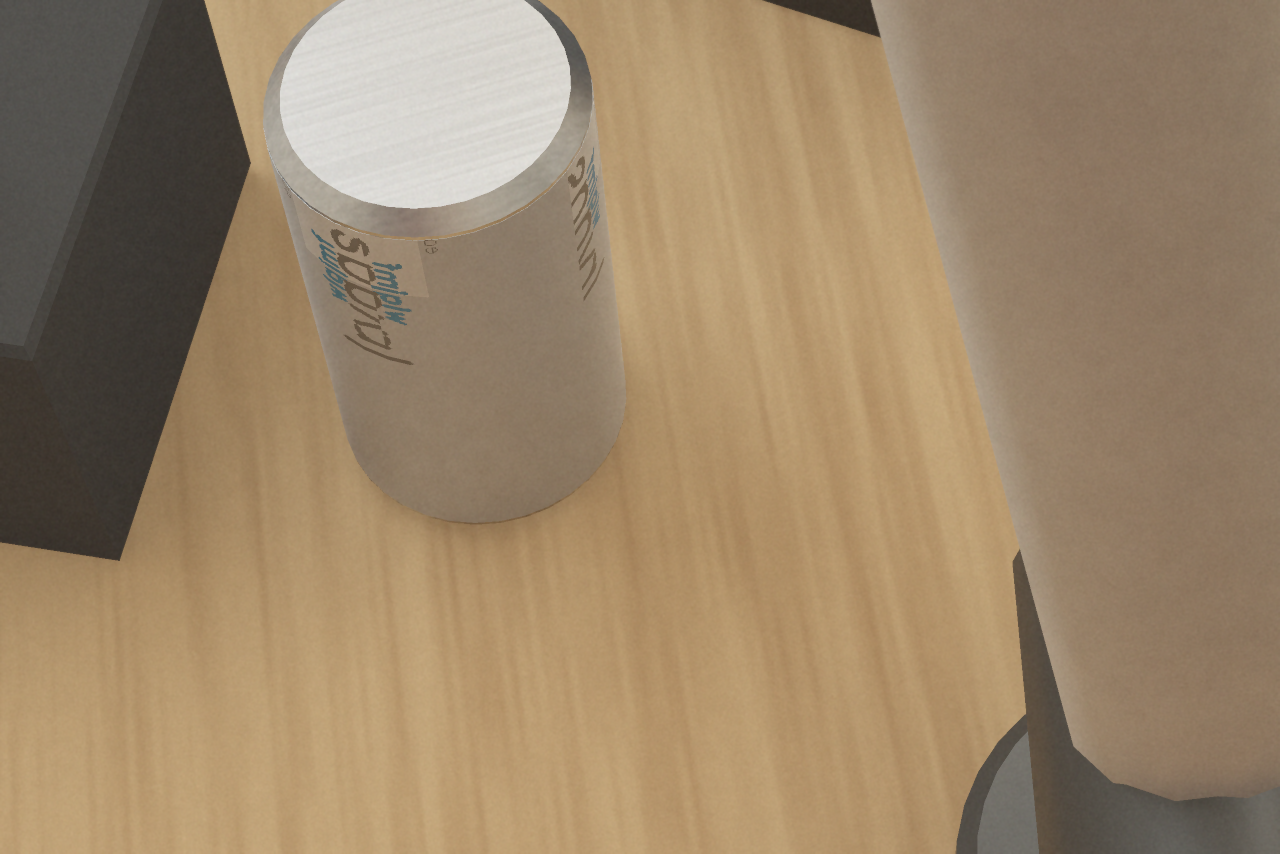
**Question:** Please verify whether the lens is less than 330 millimeters from the can at (454, 247).
A: No
B: Yes
**Answer:** A

**Question:** Next, the distance between the spot at (184, 137) and the can at (454, 247).
A: 217 millimeters
B: 124 millimeters
**Answer:** B

**Question:** How distant is the spot at (925, 195) from the spot at (1084, 263)?
A: 49 millimeters
B: 25 millimeters
**Answer:** B

**Question:** Where along the depth axis is the spot at (925, 195), counting from the camera?
A: 231 millimeters
B: 360 millimeters
C: 148 millimeters
**Answer:** B

**Question:** How far is the spot at (1050, 749) located from the spot at (769, 381)?
A: 184 millimeters
B: 86 millimeters
C: 126 millimeters
D: 59 millimeters
**Answer:** A

